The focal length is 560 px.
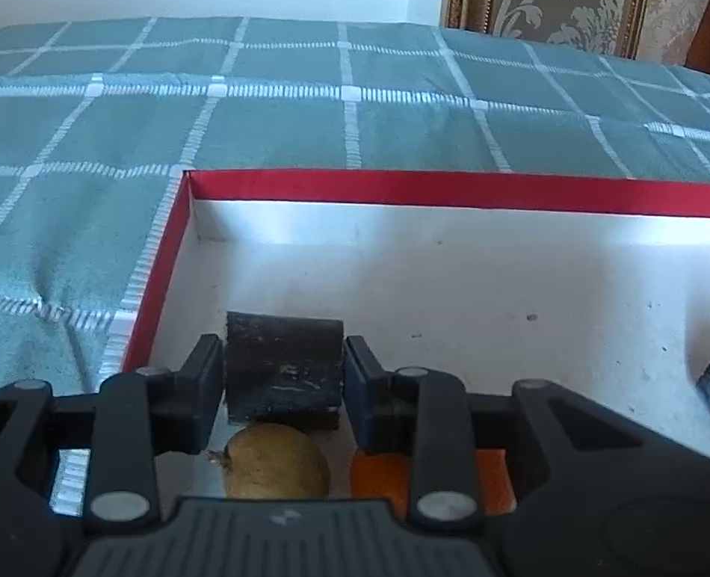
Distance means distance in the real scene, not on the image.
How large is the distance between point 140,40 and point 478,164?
0.305 m

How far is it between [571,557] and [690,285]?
23.1 cm

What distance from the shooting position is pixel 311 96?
0.349m

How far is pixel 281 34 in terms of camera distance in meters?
0.440

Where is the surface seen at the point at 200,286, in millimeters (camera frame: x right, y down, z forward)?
(-59, 0, 208)

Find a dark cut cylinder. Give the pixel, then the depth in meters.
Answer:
(285, 367), 0.150 meters

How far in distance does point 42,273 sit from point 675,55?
1.148m

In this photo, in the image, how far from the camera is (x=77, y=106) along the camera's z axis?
0.317 meters

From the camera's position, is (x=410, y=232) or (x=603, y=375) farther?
(x=410, y=232)

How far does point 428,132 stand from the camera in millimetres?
330

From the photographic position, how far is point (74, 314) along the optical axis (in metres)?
0.195

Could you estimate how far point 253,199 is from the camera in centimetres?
22.3

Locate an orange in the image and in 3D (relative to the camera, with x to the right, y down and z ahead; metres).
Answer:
[378,475], at (0.006, 0.043, 0.122)

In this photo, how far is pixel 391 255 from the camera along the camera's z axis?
9.19 inches

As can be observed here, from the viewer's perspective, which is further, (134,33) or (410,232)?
(134,33)

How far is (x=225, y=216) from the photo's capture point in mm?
225

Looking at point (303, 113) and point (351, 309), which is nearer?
point (351, 309)

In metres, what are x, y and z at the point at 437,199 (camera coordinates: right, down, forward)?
(0.035, -0.037, 0.232)

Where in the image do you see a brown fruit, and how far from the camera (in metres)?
(277, 462), 0.134 metres

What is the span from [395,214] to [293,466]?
0.128 m
